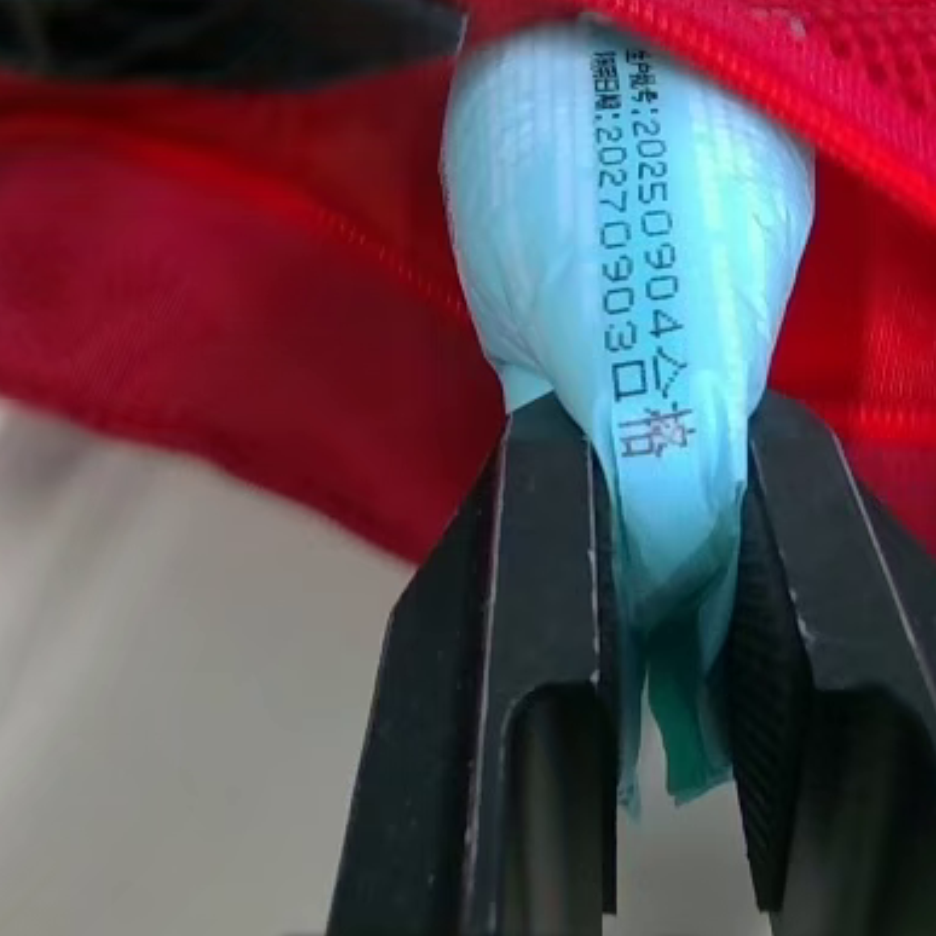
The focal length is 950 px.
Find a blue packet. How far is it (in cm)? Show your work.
Position in the image: (634, 165)
Edge pixels: (605, 28), (721, 781)
Apparent size = √((721 - 605)² + (781 - 28)²) = 762 px
Real size ≈ 6.8 cm
Depth = focal length × real size / apparent size = 950 × 6.8 / 762 = 8.5 cm
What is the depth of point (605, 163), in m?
0.08
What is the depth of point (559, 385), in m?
0.08
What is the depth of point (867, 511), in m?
0.07
